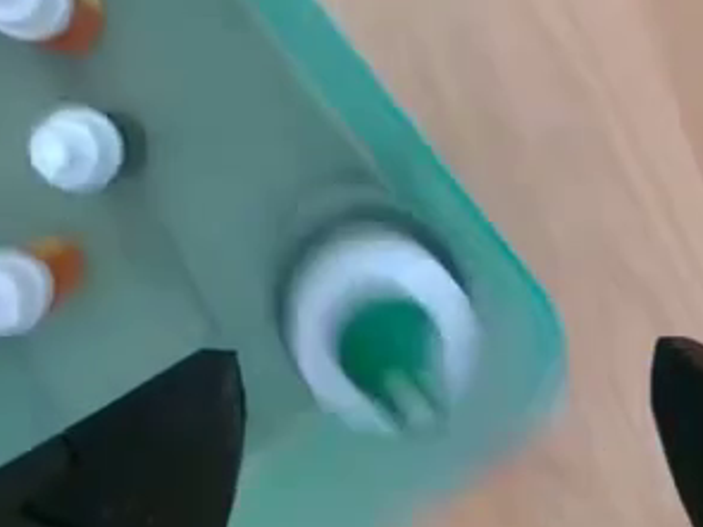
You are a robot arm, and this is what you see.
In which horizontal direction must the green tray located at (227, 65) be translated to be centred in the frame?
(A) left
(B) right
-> (B)
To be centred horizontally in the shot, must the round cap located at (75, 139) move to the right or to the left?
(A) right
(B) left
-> (A)
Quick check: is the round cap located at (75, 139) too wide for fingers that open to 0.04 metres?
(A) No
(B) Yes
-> (A)
